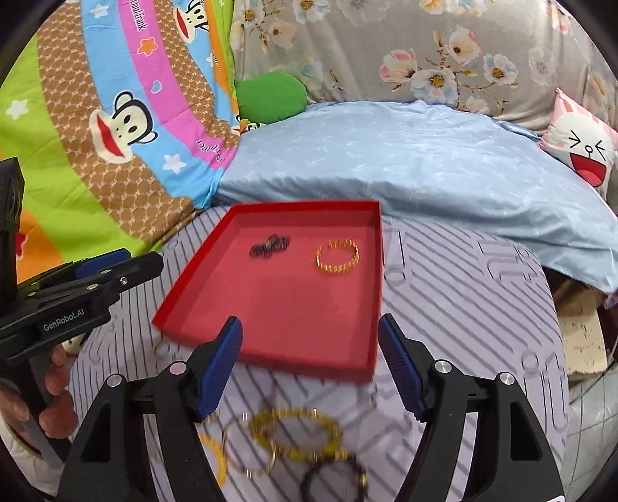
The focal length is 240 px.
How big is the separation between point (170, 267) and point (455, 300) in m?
0.435

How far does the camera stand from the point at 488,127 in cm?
64.7

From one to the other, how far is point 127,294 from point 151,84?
56.3 cm

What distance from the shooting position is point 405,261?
0.972 ft

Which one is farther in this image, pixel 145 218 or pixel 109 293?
pixel 145 218

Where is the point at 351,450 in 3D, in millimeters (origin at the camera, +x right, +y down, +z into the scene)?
(35, 161, 153)

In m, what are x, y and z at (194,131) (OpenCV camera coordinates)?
(-0.333, -0.369, 0.561)

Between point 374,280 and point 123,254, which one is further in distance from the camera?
point 374,280

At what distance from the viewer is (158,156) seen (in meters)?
0.448

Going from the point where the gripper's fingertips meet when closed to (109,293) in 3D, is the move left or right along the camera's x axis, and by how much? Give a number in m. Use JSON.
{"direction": "left", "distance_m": 0.120}

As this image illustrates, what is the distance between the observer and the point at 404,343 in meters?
0.087

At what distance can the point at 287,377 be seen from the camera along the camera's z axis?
214mm

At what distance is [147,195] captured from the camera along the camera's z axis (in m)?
0.435

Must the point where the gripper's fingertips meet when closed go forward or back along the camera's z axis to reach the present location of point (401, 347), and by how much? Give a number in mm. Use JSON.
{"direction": "back", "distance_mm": 42}

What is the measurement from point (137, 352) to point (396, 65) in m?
1.249

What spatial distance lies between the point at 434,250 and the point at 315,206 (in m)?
0.186

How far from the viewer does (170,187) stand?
476 millimetres

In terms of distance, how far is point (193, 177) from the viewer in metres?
0.515

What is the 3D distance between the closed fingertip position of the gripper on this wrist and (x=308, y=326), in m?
0.129

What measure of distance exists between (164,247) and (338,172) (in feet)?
1.233

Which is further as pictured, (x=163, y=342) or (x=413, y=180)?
(x=413, y=180)

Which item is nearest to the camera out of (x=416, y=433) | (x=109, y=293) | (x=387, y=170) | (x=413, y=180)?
(x=109, y=293)

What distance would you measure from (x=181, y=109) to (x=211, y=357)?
2.412 feet

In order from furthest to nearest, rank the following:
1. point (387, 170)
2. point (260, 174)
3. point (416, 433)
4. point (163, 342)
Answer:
1. point (260, 174)
2. point (387, 170)
3. point (163, 342)
4. point (416, 433)

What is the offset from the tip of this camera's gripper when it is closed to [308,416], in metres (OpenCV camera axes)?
(-0.002, 0.104, 0.053)

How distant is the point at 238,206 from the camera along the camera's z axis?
0.380m

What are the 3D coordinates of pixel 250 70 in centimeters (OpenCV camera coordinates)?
(-28.4, -90.9, 85.3)
